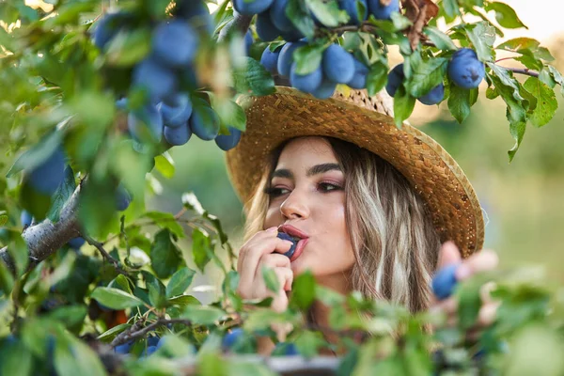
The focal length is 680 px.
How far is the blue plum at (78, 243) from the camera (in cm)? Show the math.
Endpoints: (81, 237), (71, 248)
Physical size ≈ 2.9 cm
Size in the image = √((81 − 71)² + (248 − 237)²) = 15 px
Depth = focal length × physical size / size in the image = 680 × 2.9 / 15 = 131.5 cm
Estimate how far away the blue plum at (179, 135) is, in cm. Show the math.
Endpoints: (163, 134), (191, 134)
Physical size ≈ 3.7 cm
Size in the image = 191 − 163 = 28 px
Depth = focal length × physical size / size in the image = 680 × 3.7 / 28 = 89.9 cm
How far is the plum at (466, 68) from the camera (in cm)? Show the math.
Endpoints: (465, 47), (465, 89)
Physical size ≈ 5.2 cm
Size in the image = 89 − 47 = 42 px
Depth = focal length × physical size / size in the image = 680 × 5.2 / 42 = 84.2 cm
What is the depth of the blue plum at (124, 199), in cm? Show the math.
Endpoints: (122, 185), (121, 211)
Physical size ≈ 4.0 cm
Size in the image = √((122 − 121)² + (211 − 185)²) = 26 px
Depth = focal length × physical size / size in the image = 680 × 4.0 / 26 = 104.6 cm
